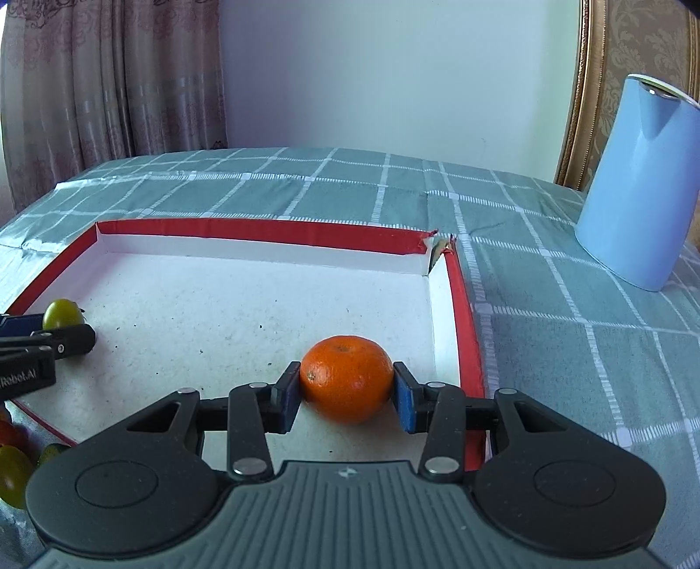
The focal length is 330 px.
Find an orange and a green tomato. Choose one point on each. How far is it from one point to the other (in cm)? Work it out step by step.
Orange: at (346, 376), depth ≈ 11.6 cm
Green tomato: at (71, 314), depth ≈ 16.2 cm
Offset in the image plane ≈ 18.6 cm
Depth offset = 16.2 - 11.6 = 4.6 cm
Distance = √(offset in the image plane² + depth offset²) = √(18.6² + 4.6²) = 19.2 cm
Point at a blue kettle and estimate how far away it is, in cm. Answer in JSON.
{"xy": [625, 244], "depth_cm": 25.6}
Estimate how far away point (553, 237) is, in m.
0.320
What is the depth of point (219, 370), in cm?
17.2
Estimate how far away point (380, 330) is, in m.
0.201
